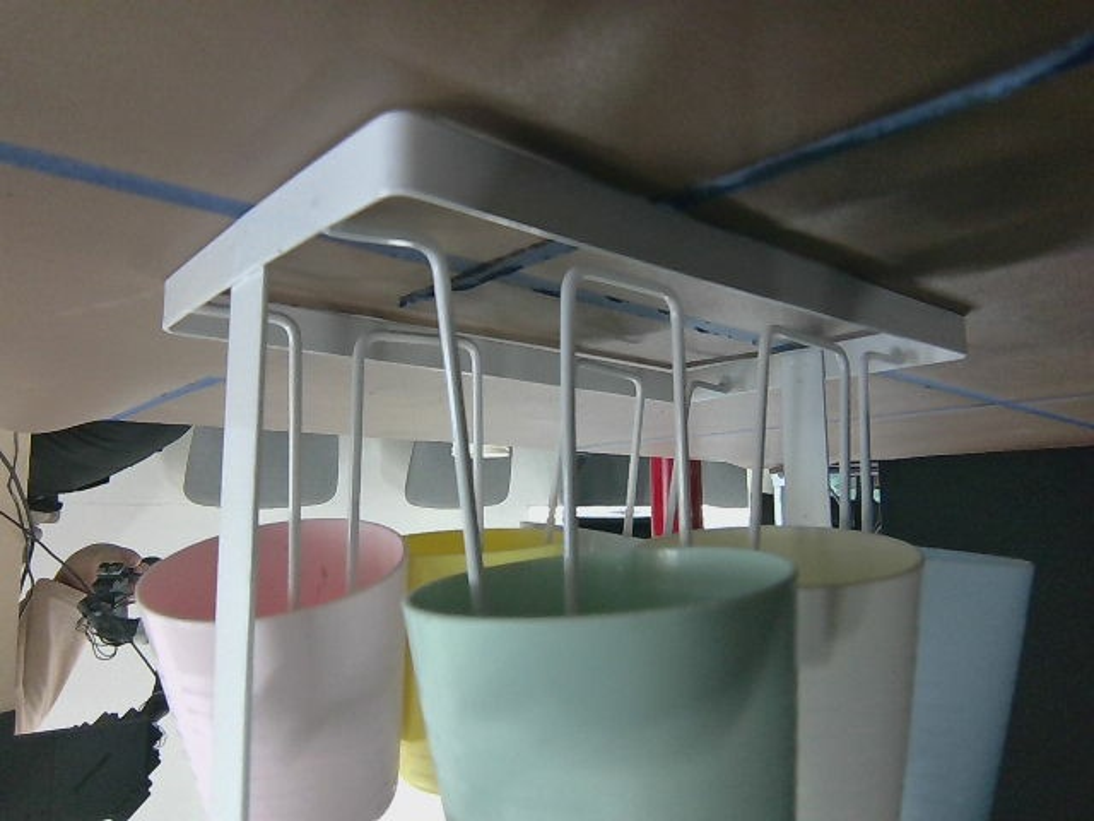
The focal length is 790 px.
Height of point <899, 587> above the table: 8.5 centimeters
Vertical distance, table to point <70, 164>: 0.0 centimeters
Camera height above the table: 6.9 centimeters
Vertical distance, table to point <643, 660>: 8.9 centimeters
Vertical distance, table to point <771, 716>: 10.1 centimeters
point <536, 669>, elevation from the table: 9.1 centimeters
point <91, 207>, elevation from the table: 0.0 centimeters
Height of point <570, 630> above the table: 8.5 centimeters
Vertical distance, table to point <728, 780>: 10.9 centimeters
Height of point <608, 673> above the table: 9.1 centimeters
